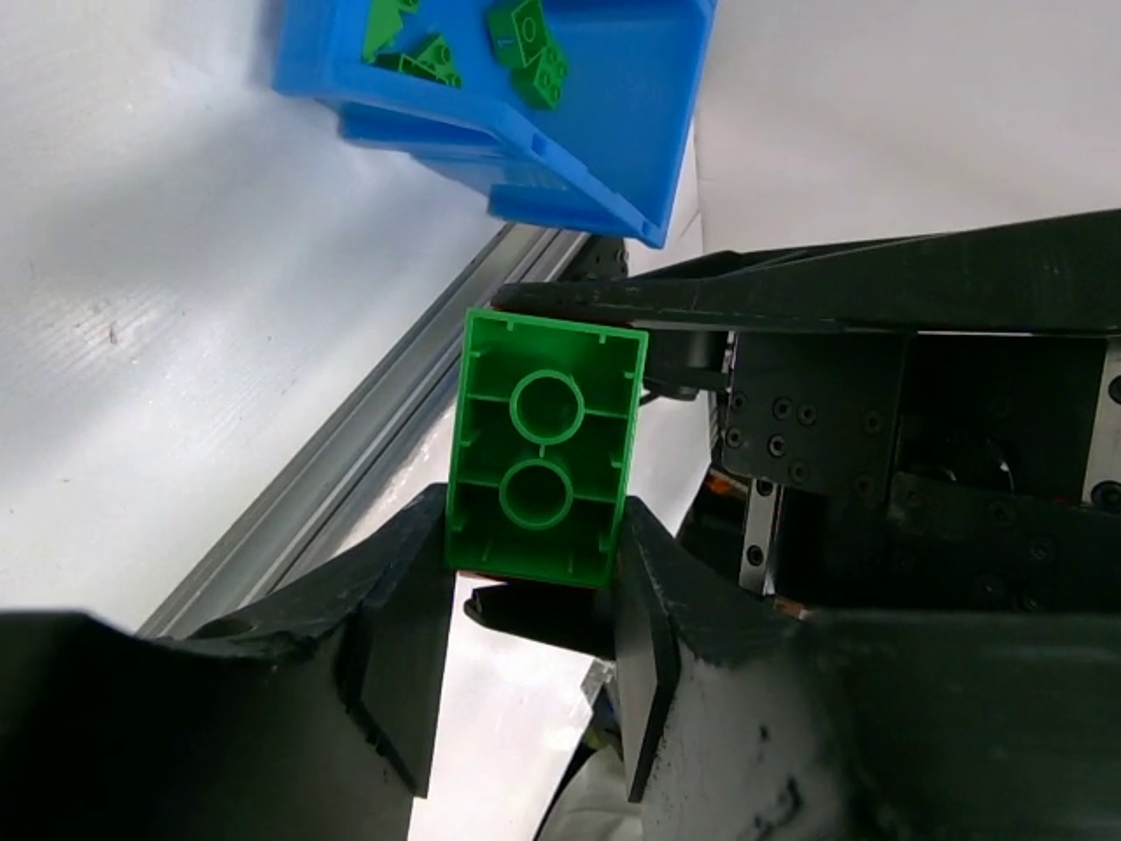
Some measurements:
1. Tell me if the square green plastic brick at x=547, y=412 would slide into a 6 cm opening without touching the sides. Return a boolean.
true
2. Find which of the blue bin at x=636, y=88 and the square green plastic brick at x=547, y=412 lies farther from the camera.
the blue bin
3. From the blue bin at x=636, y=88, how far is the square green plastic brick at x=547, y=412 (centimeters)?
approx. 37.9 cm
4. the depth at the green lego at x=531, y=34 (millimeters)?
approx. 415 mm
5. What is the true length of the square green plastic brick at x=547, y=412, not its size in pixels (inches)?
approx. 1.9 in
